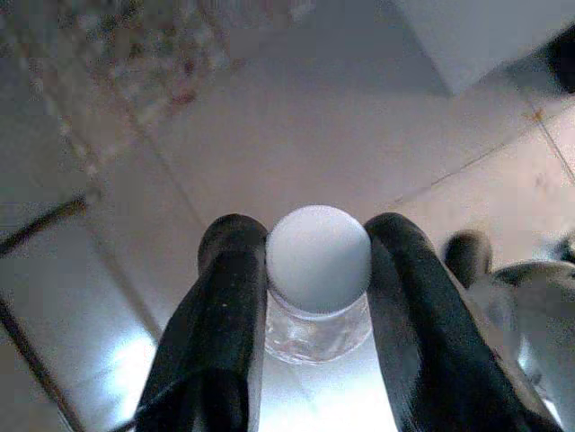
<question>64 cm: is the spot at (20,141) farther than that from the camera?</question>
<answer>yes</answer>
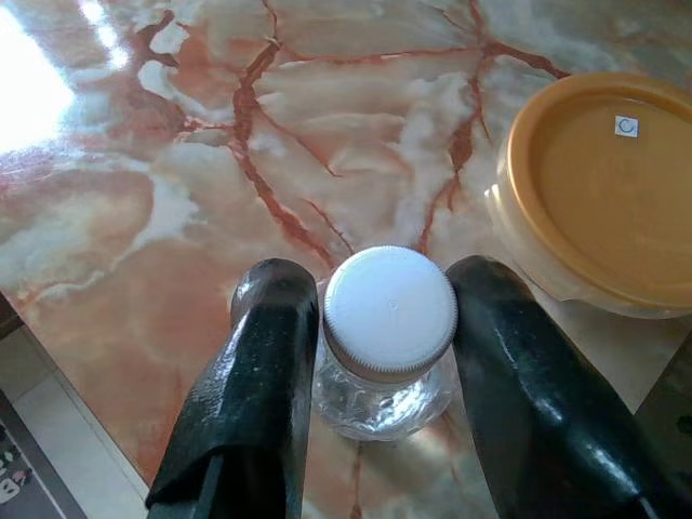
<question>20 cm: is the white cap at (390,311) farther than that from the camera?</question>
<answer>no</answer>
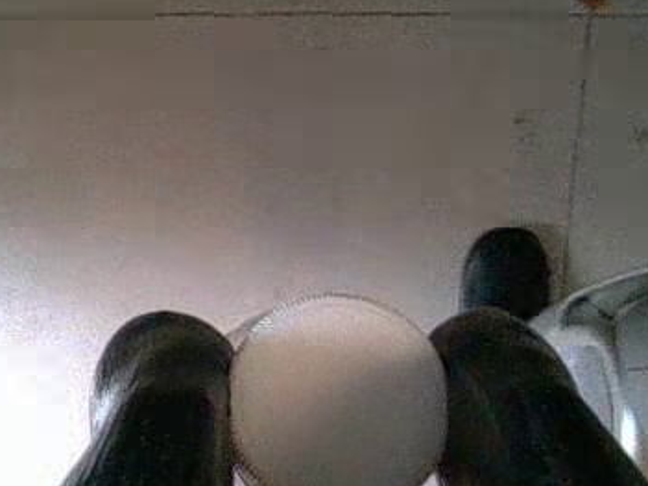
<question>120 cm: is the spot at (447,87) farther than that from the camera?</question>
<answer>no</answer>
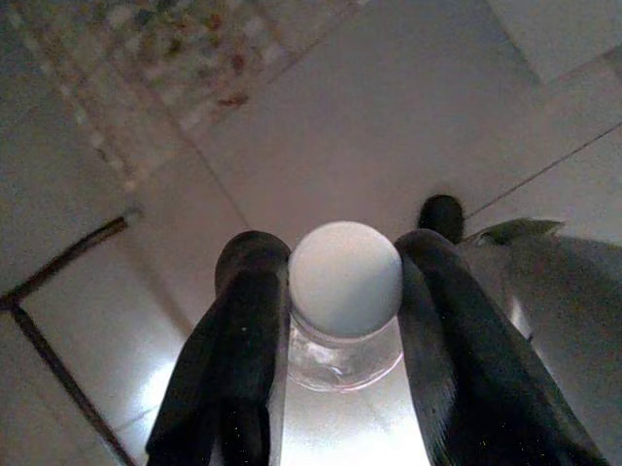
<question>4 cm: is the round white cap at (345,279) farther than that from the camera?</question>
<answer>yes</answer>
